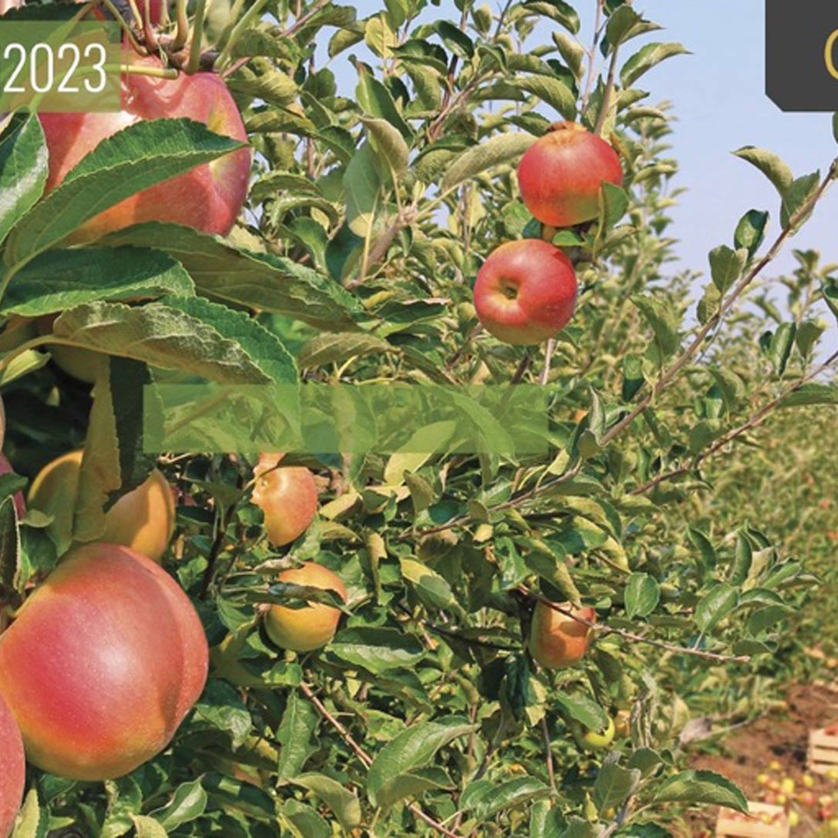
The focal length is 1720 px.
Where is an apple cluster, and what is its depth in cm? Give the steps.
Position in the image: (540, 266)
Edge pixels: (507, 341), (585, 129)
Span in the image = √((585 − 507)² + (341 − 129)²) = 226 px
Real span ≈ 12.3 cm
Distance = focal length × real span / span in the image = 1720 × 12.3 / 226 = 93.6 cm
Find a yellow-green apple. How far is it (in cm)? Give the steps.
Position in the image: (102, 663)
Edge pixels: (67, 776), (135, 552)
Span in the image = √((135 − 67)² + (776 − 552)²) = 234 px
Real span ≈ 8.7 cm
Distance = focal length × real span / span in the image = 1720 × 8.7 / 234 = 63.9 cm
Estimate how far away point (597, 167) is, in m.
0.90
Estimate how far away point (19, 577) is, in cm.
64.4
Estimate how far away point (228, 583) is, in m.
0.82
